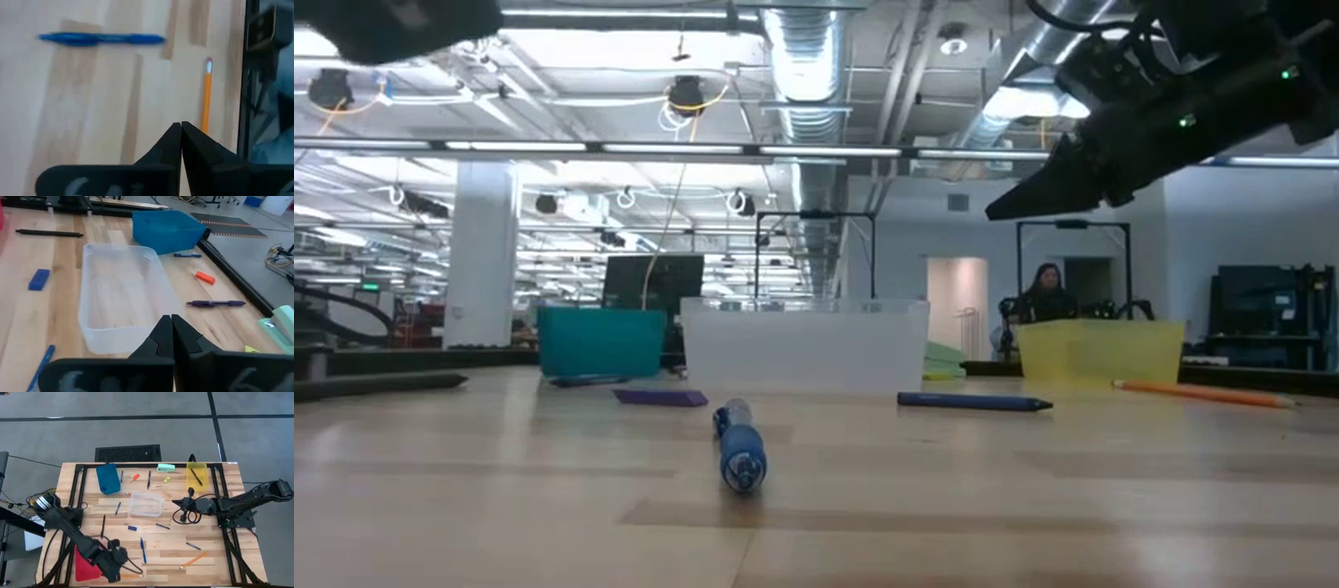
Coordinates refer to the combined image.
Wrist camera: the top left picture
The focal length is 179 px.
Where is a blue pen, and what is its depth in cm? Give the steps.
Position in the image: (101, 37)
Edge pixels: (39, 38), (164, 41)
Apparent span = sqrt((164 - 39)**2 + (41 - 38)**2) = 125 px
Actual span ~ 13.8 cm
Distance = focal length * actual span / apparent span = 179 * 13.8 / 125 = 19.8 cm
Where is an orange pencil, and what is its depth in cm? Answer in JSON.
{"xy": [207, 97], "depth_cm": 22.0}
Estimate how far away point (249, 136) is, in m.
0.23
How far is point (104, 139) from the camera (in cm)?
19.2
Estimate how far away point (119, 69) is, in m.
0.20
